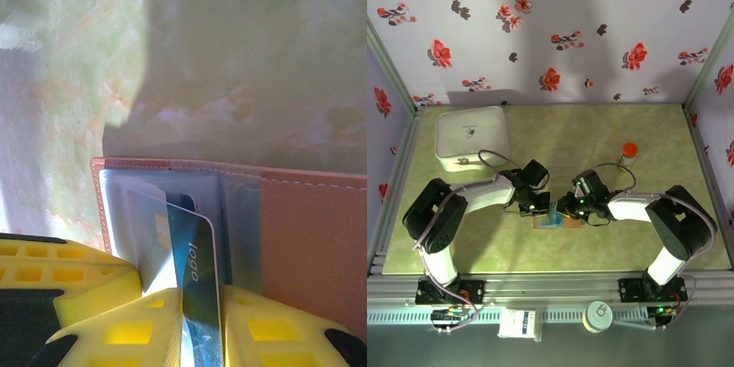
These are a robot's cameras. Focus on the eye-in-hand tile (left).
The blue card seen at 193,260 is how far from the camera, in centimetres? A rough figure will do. That's 9 centimetres.
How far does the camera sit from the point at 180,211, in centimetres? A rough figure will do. Depth: 9 centimetres.
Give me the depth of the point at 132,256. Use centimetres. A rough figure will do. The camera is 13 centimetres from the point at 132,256.
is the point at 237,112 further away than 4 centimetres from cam yes
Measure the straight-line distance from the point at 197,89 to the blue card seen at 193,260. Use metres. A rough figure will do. I get 0.05 metres.
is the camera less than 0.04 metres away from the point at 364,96 no
